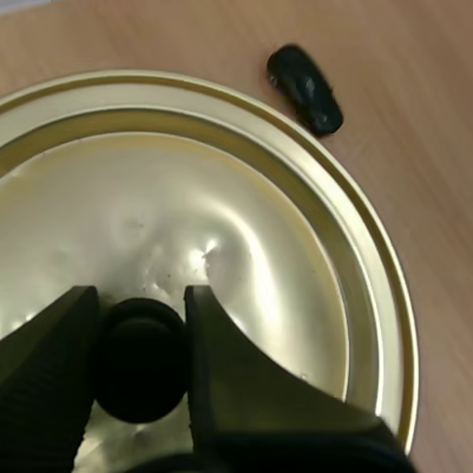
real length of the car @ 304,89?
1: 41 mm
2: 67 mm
2
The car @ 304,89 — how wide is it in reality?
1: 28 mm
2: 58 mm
1
